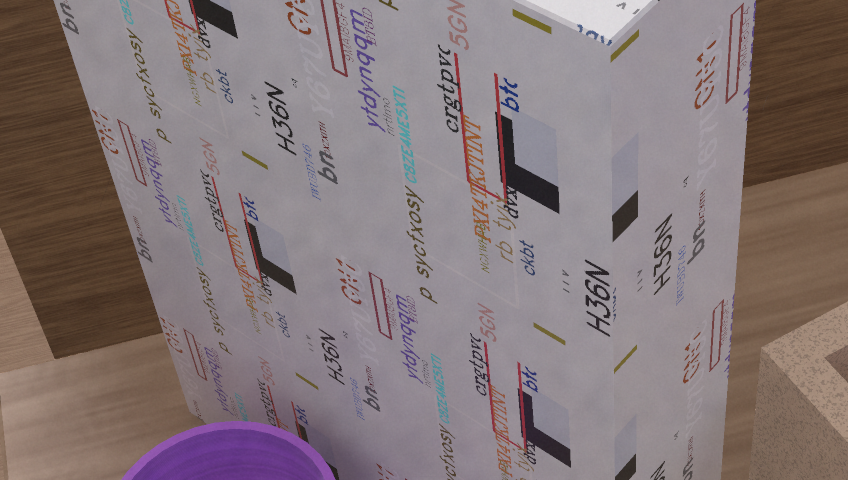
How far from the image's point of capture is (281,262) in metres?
0.490

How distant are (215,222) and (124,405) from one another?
15.7cm

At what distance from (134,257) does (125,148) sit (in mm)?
363

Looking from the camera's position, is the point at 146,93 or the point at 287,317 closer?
the point at 146,93

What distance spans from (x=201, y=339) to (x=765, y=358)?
19.6cm

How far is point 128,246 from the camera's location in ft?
2.833

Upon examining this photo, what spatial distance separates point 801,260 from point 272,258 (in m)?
0.248

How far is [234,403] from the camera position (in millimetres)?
592

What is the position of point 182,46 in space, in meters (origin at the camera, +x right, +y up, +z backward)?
(-0.063, 0.051, -0.445)

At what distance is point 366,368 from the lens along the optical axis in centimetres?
49.7

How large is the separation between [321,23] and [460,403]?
128 millimetres

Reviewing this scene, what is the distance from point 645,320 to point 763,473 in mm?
134

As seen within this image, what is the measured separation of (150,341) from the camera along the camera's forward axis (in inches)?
25.79

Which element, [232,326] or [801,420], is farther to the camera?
[232,326]

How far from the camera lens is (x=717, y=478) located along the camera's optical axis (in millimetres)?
506

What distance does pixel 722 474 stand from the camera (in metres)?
0.592

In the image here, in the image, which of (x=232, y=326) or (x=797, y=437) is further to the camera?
(x=232, y=326)

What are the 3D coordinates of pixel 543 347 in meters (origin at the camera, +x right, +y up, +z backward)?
(0.029, -0.026, -0.417)

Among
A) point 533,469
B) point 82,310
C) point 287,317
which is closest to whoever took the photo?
point 533,469

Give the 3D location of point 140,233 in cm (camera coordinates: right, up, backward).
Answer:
(-9.2, 0.2, -54.9)

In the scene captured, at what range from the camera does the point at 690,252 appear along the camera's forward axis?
0.406 m

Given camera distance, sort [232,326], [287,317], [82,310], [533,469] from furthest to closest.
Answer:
[82,310] > [232,326] > [287,317] > [533,469]

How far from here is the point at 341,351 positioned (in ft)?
1.645
